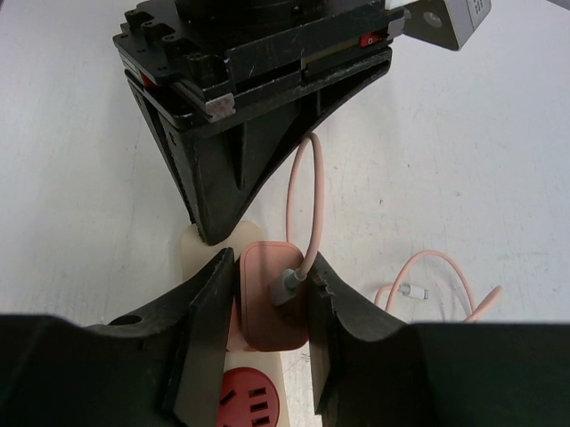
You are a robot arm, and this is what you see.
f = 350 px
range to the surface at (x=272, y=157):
15.2 centimetres
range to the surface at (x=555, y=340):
3.3 centimetres
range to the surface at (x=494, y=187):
29.1 centimetres
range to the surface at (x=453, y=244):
25.9 centimetres
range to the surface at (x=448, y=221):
26.3 centimetres
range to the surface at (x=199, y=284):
10.1 centimetres
